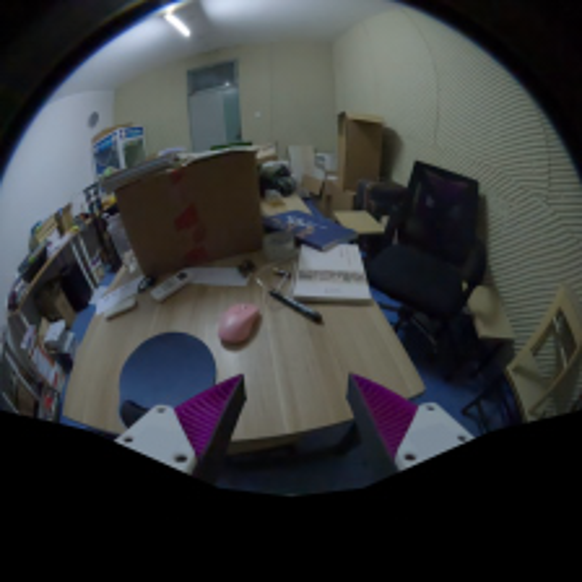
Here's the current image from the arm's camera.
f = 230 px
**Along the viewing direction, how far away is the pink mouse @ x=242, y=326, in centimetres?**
About 42.6 cm from the camera.

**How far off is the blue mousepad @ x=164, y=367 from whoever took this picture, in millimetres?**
It's roughly 377 mm from the lens.

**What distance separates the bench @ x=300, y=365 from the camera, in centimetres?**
38.6 cm.

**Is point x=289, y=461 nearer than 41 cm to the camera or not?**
no

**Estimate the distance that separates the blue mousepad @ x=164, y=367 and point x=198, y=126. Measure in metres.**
I get 3.878 m.

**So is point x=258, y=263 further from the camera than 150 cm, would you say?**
no

